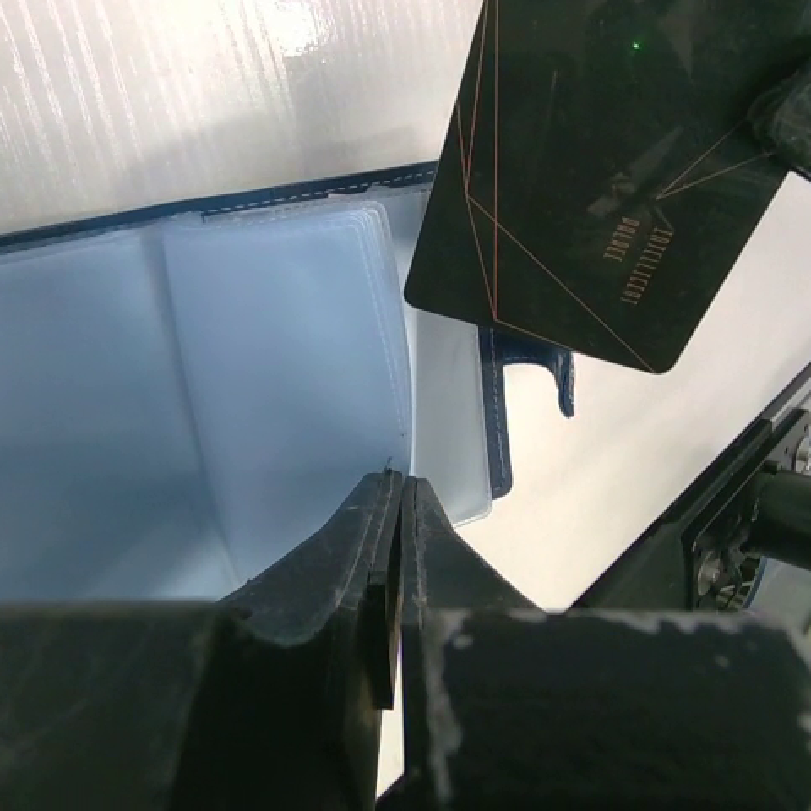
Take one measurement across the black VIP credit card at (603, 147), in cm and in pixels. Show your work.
True size ≈ 5.2 cm
Endpoints: (456, 107), (773, 195)
Size in the image = sqrt((773 - 456)^2 + (195 - 107)^2) = 329 px
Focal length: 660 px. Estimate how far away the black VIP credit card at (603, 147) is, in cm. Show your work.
Depth = focal length * true size / size in the image = 660 * 5.2 / 329 = 10.4 cm
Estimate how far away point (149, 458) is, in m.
0.144
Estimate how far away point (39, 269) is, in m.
0.125
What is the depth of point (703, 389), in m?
0.373
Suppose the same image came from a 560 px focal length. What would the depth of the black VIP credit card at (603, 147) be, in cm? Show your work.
Depth = focal length * true size / size in the image = 560 * 5.2 / 329 = 8.9 cm
